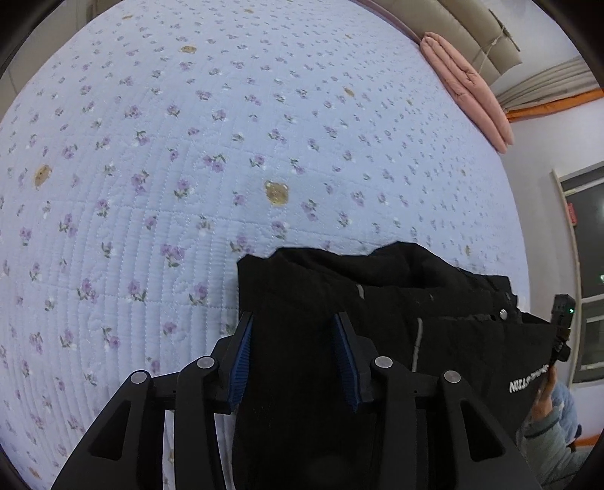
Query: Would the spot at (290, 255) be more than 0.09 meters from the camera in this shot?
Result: Yes
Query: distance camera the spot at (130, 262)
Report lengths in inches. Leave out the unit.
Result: 5.1
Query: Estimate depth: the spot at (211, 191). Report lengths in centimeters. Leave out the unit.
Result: 16.4
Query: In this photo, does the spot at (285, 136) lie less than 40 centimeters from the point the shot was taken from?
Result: Yes
